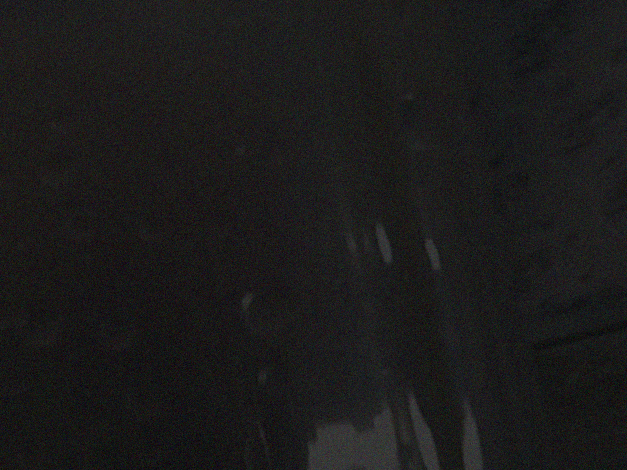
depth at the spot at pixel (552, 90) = 51.9 centimeters
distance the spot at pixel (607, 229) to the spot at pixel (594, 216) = 2.4 centimeters
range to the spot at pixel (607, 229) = 64.0 centimeters
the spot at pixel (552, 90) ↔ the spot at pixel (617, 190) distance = 12.7 centimeters
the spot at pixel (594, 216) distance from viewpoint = 62.3 centimeters
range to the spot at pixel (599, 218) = 62.7 centimeters
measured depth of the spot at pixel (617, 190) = 61.5 centimeters
